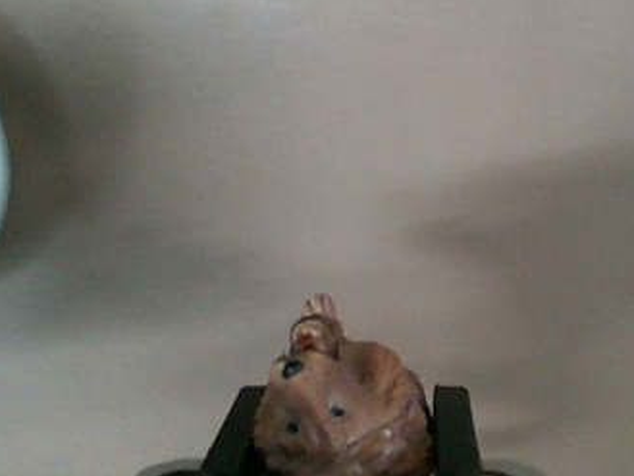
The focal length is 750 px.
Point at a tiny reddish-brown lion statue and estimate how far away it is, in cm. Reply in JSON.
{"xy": [340, 448], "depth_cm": 12.0}
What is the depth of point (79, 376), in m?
0.274
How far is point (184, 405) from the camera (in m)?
0.272
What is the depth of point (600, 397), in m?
0.252
